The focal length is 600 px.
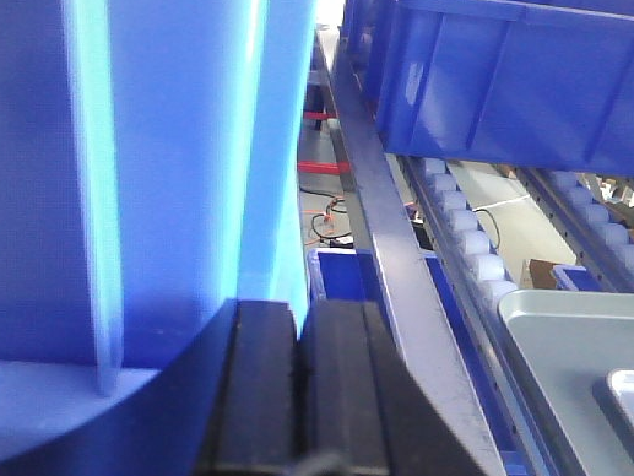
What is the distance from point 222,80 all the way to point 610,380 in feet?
1.135

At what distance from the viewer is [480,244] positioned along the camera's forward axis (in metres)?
0.510

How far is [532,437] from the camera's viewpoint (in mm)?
370

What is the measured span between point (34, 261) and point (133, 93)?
35 millimetres

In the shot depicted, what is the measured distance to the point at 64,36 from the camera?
4.30 inches

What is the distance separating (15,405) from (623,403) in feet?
1.161

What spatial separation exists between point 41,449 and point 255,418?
0.027 metres

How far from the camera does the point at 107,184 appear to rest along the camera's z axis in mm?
103

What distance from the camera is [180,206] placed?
0.098 m

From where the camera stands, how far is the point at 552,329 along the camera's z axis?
1.436 ft

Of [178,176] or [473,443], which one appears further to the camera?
[473,443]

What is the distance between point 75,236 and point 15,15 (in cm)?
4.2

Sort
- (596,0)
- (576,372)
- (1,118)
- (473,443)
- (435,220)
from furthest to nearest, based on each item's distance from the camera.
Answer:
(596,0) → (435,220) → (576,372) → (473,443) → (1,118)

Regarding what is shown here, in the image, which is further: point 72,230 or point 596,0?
point 596,0

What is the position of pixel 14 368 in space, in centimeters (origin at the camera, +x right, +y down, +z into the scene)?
(-6.3, 2.7, 12.5)

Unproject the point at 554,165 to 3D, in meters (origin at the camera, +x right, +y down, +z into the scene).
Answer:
(0.249, -0.077, 0.649)

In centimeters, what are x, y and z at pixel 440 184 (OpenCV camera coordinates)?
(12.5, -5.4, 61.9)

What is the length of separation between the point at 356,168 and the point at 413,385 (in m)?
0.470

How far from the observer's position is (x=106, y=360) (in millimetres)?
109

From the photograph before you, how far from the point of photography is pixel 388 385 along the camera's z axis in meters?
0.090

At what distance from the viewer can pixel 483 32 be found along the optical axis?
55.8 cm

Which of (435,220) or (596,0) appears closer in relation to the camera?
(435,220)

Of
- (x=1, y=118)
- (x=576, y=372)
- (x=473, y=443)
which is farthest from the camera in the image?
(x=576, y=372)
